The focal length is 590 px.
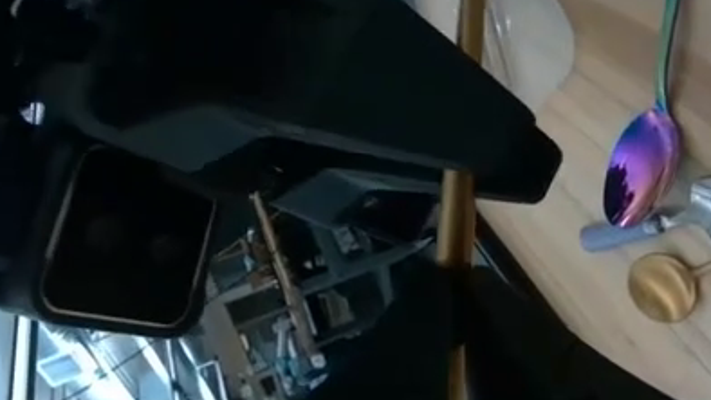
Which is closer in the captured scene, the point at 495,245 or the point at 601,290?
the point at 601,290

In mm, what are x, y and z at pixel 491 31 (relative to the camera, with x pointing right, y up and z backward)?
(102, 126, -428)

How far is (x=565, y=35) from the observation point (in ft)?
1.11

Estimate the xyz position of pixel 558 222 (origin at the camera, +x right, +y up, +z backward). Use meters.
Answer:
(0.151, -0.017, -0.422)

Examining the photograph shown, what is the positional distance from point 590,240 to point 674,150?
4.42 inches

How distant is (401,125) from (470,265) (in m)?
0.03

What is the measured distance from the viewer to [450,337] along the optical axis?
7.6 cm

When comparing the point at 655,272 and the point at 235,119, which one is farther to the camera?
the point at 655,272

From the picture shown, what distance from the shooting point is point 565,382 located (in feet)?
0.20

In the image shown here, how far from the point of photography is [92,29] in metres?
0.13

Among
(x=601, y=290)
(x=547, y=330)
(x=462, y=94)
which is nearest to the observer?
(x=547, y=330)

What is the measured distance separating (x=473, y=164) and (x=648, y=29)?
0.22 meters

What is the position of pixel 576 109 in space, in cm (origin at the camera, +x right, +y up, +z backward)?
(13.8, 5.7, -35.1)

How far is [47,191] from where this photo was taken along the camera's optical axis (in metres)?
0.15

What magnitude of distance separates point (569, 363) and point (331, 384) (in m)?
0.03

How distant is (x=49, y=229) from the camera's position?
15.2cm

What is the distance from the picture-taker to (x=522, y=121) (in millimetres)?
100

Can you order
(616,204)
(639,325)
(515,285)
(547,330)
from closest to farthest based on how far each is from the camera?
(547,330) → (616,204) → (639,325) → (515,285)

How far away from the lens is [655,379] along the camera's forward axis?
1.181 feet

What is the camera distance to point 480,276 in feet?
0.32

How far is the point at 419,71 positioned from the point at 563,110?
0.29 m

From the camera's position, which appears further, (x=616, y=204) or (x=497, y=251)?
(x=497, y=251)

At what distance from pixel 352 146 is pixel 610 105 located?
26.3 cm
